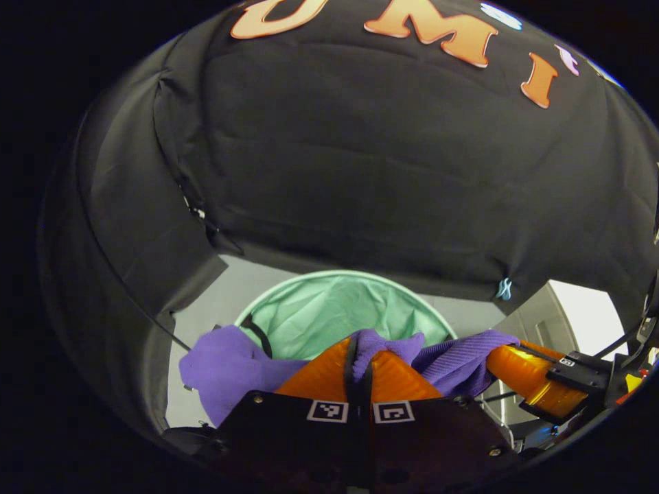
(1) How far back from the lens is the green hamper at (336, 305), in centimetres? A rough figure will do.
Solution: 42 centimetres
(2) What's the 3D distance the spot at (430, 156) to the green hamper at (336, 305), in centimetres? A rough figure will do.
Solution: 53 centimetres
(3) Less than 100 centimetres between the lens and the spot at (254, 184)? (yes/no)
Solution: Yes
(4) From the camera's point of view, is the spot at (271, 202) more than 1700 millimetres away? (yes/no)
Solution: No
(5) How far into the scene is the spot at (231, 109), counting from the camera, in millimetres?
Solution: 466 millimetres
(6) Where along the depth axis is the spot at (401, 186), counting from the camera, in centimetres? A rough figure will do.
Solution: 63 centimetres
